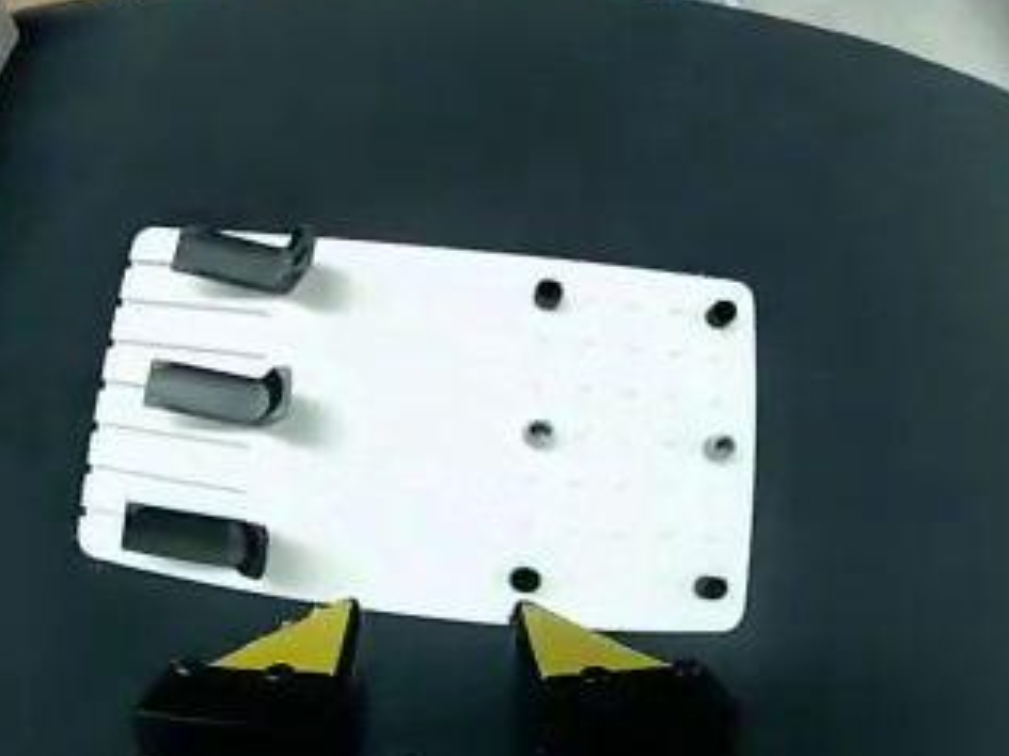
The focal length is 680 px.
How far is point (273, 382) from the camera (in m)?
0.257
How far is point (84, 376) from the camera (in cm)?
30.0
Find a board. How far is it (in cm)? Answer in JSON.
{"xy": [427, 414], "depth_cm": 28.5}
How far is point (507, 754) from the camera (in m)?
0.254
